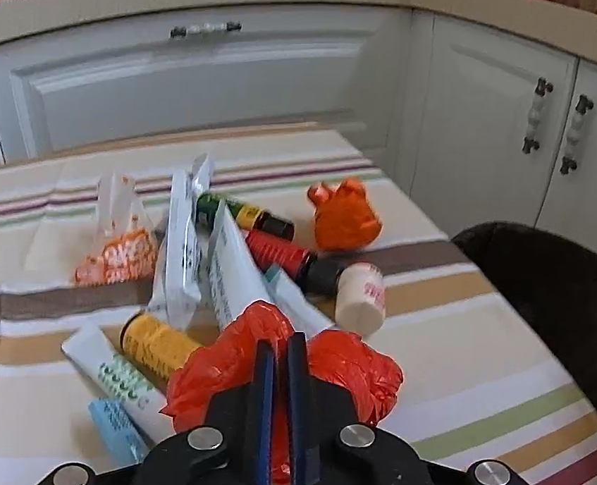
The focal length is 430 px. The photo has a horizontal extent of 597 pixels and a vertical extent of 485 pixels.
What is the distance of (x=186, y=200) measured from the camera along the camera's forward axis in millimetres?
253

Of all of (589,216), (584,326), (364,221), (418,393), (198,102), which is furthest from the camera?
(198,102)

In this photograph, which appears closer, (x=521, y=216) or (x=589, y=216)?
(x=589, y=216)

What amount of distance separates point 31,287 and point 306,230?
191 mm

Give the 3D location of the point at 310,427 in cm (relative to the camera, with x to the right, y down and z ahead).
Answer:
(0.3, 3.6, 8.0)

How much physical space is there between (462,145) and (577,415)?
2.132 ft

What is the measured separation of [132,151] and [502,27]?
0.56 m

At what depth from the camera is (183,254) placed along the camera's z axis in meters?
0.23

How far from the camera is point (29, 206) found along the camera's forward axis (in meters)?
0.32

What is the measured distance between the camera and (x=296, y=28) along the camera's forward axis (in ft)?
2.32

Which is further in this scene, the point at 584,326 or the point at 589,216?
the point at 589,216

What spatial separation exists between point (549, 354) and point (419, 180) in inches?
28.63

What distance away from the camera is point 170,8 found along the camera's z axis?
23.67 inches

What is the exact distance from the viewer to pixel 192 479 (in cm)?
6.4

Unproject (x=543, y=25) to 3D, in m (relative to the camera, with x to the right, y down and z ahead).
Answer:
(0.344, -0.300, 0.477)

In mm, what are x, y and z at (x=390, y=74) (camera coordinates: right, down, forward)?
(190, -344, 829)

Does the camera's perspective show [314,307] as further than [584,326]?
No

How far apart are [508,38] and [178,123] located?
58.0 cm

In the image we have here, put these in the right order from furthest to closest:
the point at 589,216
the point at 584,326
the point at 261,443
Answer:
the point at 589,216, the point at 584,326, the point at 261,443

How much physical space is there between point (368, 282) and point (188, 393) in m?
0.12

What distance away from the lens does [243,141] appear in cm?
43.3

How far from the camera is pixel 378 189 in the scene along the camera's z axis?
1.152 ft

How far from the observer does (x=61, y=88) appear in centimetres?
61.3
